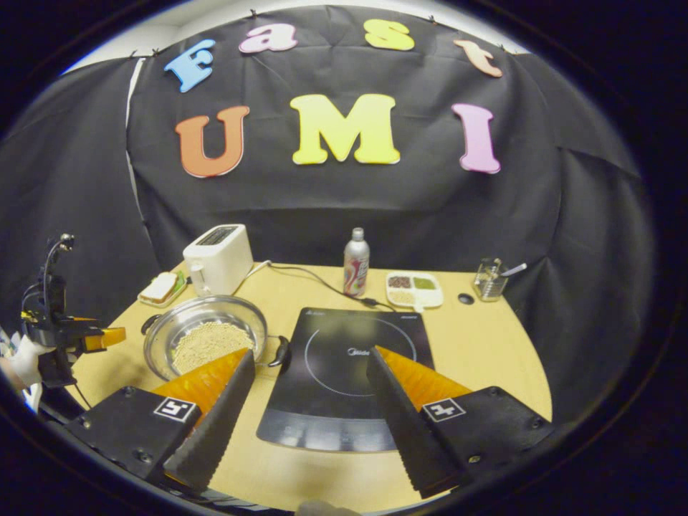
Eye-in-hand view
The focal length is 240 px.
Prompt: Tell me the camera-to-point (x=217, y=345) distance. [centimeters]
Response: 40.0

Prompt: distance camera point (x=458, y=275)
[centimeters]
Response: 74.0

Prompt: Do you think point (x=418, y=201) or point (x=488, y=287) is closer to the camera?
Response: point (x=488, y=287)

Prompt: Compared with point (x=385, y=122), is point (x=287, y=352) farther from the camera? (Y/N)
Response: N

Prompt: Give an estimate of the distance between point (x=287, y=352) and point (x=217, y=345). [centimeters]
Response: 16.6

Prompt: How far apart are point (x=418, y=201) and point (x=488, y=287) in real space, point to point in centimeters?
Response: 40.8

